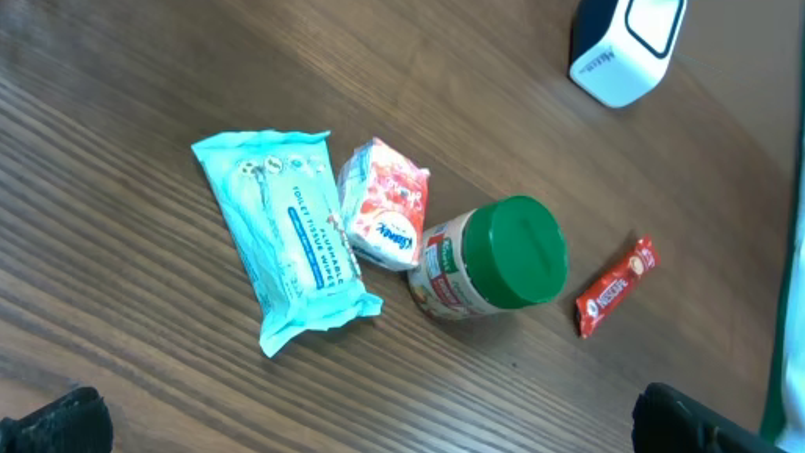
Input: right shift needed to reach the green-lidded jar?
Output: yes
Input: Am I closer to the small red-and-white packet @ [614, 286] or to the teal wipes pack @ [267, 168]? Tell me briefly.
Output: Looks like the teal wipes pack.
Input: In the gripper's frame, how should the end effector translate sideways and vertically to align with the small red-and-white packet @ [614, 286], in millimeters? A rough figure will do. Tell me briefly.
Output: Go 215 millimeters right and 167 millimeters down.
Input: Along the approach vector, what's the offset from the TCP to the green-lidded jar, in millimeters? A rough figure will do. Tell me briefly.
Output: About 179 millimeters, forward only.
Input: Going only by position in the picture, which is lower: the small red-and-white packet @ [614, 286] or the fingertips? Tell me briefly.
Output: In the picture, the fingertips appear lower than the small red-and-white packet @ [614, 286].
